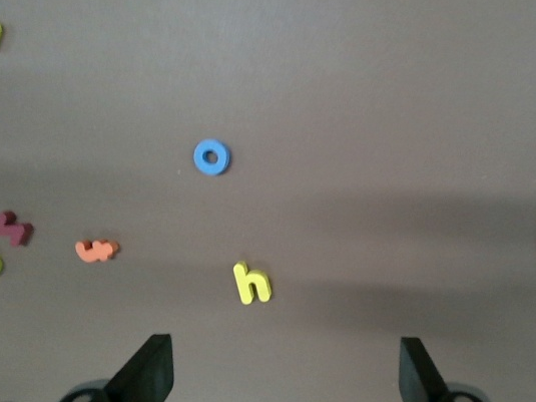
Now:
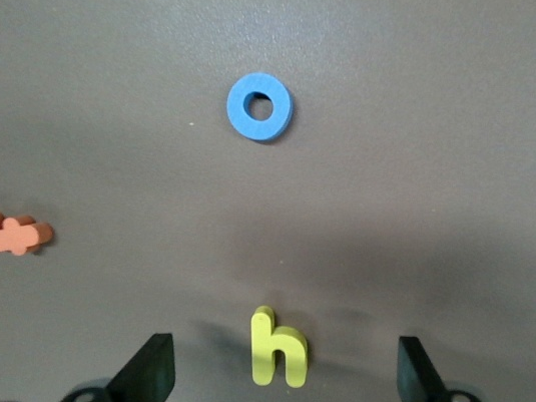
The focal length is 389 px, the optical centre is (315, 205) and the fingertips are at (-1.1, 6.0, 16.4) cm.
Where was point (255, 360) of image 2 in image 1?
[240, 290]
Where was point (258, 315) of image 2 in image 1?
[237, 266]
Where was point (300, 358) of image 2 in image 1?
[265, 285]
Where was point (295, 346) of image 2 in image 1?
[260, 279]
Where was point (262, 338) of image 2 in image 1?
[241, 278]
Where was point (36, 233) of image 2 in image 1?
[111, 247]
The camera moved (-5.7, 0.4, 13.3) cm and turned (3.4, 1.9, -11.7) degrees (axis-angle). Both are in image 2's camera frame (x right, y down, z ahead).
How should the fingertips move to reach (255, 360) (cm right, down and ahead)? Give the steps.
Same point in image 1: (240, 290)
Lens distortion: small
Corrected for the turn = (240, 290) rotated by (-3.4, -1.9, 11.7) degrees = (207, 296)
Disparity in y = 296 − 360 = -64 px
Pixels from centre = 296 − 205 = 91 px
Depth = (focal length × move down − pixels from centre × move ahead) / disparity = (389 × 0.4 − 91 × 13.3) / (-64) = (155.6 − 1210.3) / (-64) = -1054.7 / (-64) = 16.5 cm
Right of the camera = (x − centre x) × depth / focal length = (255 − 315) × 16.5 / 389 = -2.5 cm
Down from the camera = (y − centre y) × depth / focal length = (360 − 205) × 16.5 / 389 = 6.6 cm
Offset = (right, down, depth) − fingertips = (-2.5, 6.6, 16.5) − (-1.1, 6.0, 16.4) = (-1.4, 0.6, 0.1) cm
Is that point where the fingertips would close? yes
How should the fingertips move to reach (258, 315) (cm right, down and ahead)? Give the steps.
Same point in image 1: (237, 266)
Lens distortion: small
Corrected for the turn = (237, 266) rotated by (-3.4, -1.9, 11.7) degrees = (209, 271)
Disparity in x = 209 − 258 = -49 px
Pixels from centre = 209 − 315 = -106 px
Depth = (focal length × move right − pixels from centre × move ahead) / disparity = (389 × (-5.7) − (-106) × 13.3) / (-49) = (-2217.3 − (-1409.8)) / (-49) = -807.5 / (-49) = 16.5 cm
Right of the camera = (x − centre x) × depth / focal length = (258 − 315) × 16.5 / 389 = -2.4 cm
Down from the camera = (y − centre y) × depth / focal length = (315 − 205) × 16.5 / 389 = 4.7 cm
Offset = (right, down, depth) − fingertips = (-2.4, 4.7, 16.5) − (-1.1, 6.0, 16.4) = (-1.3, -1.3, 0.1) cm
Is that point where the fingertips would close? maybe
